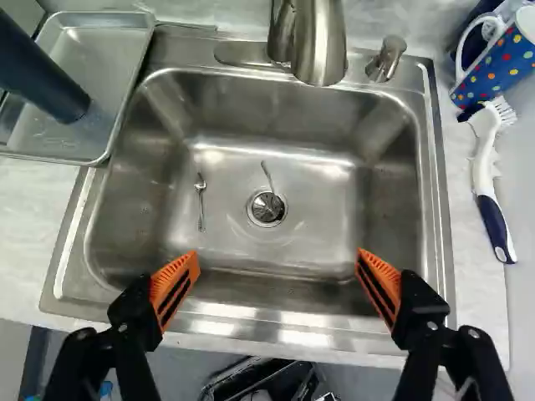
Q1. Would a ruler show the round drain at 266,206 as wider than 5 cm? Return JSON.
A1. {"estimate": true}

Q2. So how far is the small metal spoon at 199,185 from the shallow rectangular metal tray at 99,46? (Unit: cm) Return JSON.
A2. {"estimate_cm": 33.9}

Q3. Camera-to-shallow rectangular metal tray at 99,46 range? (Unit: cm) Return JSON.
A3. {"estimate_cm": 38.5}

Q4. How far does the camera sit from the round drain at 266,206? (Unit: cm) Return JSON.
A4. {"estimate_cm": 54.7}

